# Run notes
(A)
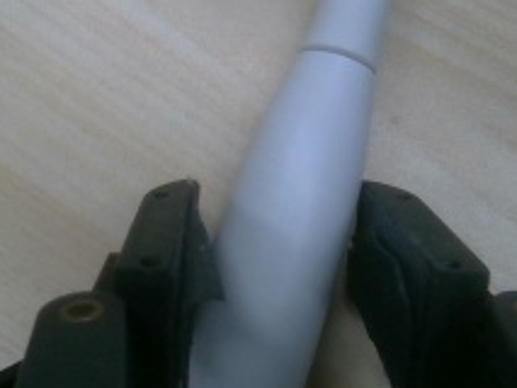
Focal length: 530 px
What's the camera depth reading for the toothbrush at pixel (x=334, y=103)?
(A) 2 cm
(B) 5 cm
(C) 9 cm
C
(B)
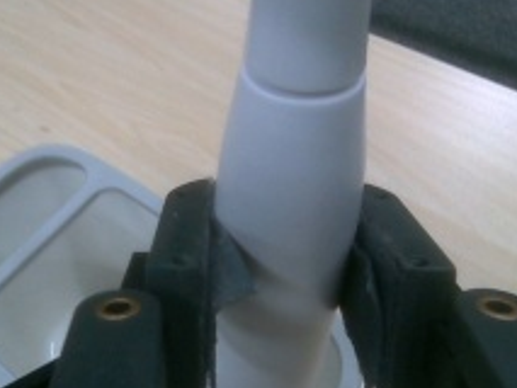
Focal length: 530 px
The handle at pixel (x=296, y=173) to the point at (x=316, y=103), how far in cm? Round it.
1 cm
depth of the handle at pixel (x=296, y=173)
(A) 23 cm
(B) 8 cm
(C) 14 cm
B
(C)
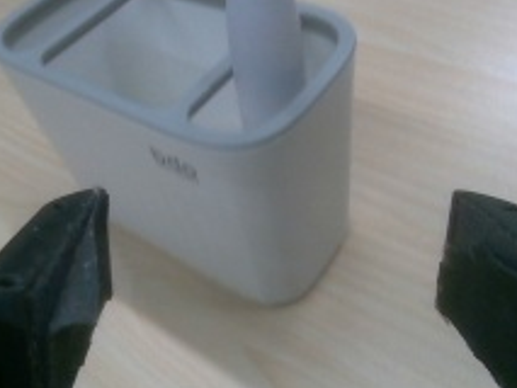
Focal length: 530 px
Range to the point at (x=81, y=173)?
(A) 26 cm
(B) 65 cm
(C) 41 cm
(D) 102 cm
A
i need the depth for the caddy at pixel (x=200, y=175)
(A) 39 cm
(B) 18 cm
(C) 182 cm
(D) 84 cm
B
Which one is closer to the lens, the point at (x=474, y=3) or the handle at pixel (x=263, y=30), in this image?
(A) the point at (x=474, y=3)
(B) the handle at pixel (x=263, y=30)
B
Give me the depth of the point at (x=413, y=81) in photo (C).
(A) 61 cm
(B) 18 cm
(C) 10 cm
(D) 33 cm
D
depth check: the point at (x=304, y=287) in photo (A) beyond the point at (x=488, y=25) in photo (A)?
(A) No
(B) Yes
A
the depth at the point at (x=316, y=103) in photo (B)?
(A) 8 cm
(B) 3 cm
A
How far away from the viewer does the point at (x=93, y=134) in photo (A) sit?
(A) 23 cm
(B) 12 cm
B
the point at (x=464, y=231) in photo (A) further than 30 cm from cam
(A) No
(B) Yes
A
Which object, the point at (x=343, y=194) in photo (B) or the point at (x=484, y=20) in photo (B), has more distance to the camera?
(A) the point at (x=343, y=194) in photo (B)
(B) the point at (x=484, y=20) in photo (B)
B
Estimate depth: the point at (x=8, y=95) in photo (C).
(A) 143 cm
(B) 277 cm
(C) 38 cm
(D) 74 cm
C
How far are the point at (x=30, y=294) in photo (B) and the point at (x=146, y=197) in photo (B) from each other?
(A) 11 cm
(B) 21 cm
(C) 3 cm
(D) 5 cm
D
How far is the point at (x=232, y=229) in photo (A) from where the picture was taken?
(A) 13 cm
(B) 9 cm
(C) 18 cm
B
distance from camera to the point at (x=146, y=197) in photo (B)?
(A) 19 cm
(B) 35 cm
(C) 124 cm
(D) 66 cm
A
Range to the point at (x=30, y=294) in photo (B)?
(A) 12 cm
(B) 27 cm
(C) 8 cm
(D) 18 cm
D
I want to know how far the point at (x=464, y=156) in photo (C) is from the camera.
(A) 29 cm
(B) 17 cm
A
